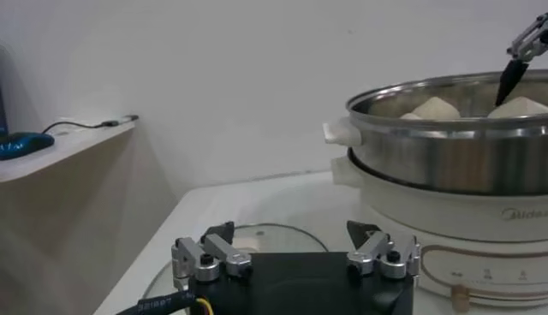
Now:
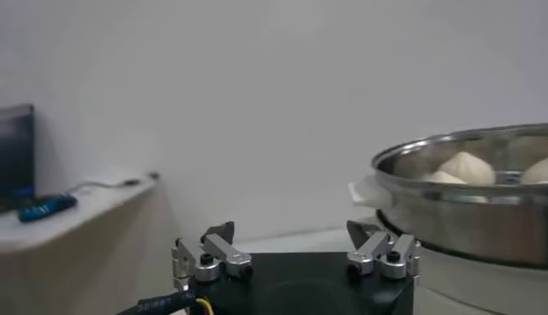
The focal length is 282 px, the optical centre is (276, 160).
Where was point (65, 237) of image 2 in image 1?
[46, 178]
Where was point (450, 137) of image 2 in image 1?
[424, 83]
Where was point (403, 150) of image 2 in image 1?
[378, 94]
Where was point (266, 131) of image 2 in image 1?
[247, 74]
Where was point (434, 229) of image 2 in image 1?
[395, 164]
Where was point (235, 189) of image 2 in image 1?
[215, 133]
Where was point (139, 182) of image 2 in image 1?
[118, 124]
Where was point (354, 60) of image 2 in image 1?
[339, 0]
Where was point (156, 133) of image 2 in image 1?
[133, 73]
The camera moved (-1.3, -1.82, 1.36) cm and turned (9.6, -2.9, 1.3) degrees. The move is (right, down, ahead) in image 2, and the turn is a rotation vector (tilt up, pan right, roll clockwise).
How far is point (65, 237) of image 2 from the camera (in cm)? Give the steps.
In image 1: (46, 178)
Lens distortion: small
Without the rotation = (46, 178) rotated by (-9.6, 2.9, -1.3) degrees = (64, 230)
Shift in y = 230 − 237 = -7 px, too small to triangulate
Estimated depth ≈ 79.0 cm
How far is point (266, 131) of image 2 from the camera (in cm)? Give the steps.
In image 1: (247, 74)
Lens distortion: small
Without the rotation = (247, 74) rotated by (-9.6, 2.9, -1.3) degrees = (261, 124)
Shift in y = 124 − 131 = -7 px, too small to triangulate
Estimated depth ≈ 68.1 cm
